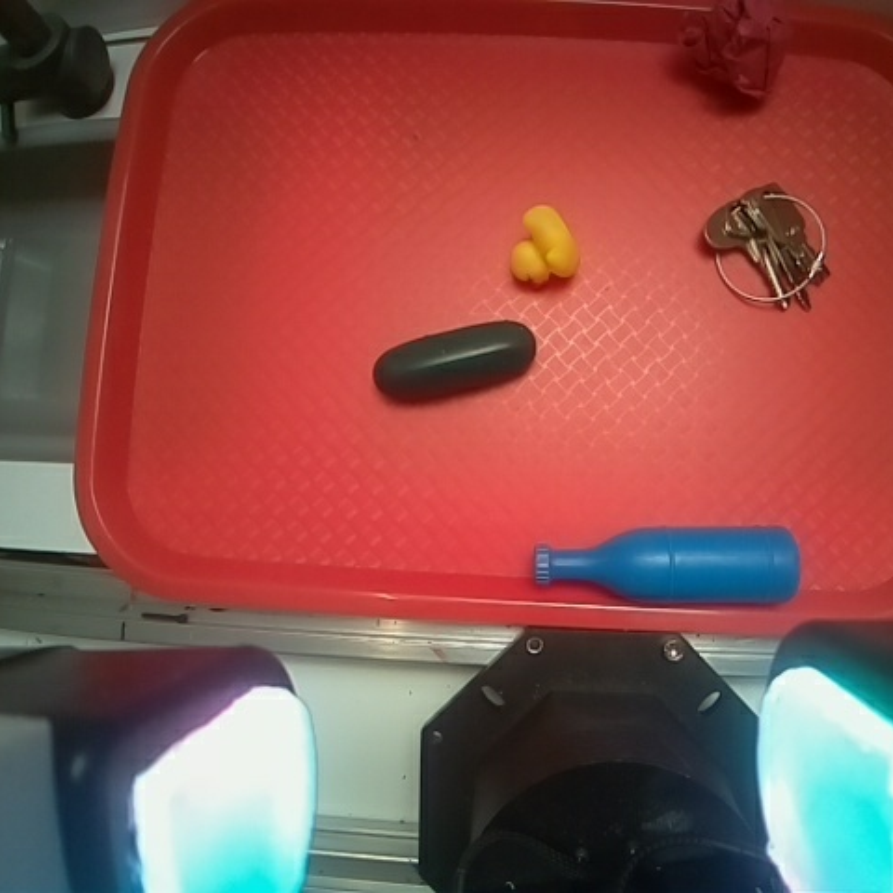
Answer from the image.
The blue bottle-shaped pin seen at (674, 562) — real length in mm? 120
14 mm: is the blue bottle-shaped pin seen at (674, 562) wider than that? (yes/no) Yes
Camera-to-plastic pickle seen at (453, 359) range in mm? 295
how far is it the red tray seen at (285, 224) to the plastic pickle seen at (453, 359)
Report lengths in mm. 122
how far is the blue bottle-shaped pin seen at (674, 562) from the yellow duck seen at (544, 246) in real life
Report lengths in mm. 165
Please tell me the depth of the red tray seen at (285, 224) as seen from the camera. Report lengths in mm. 320
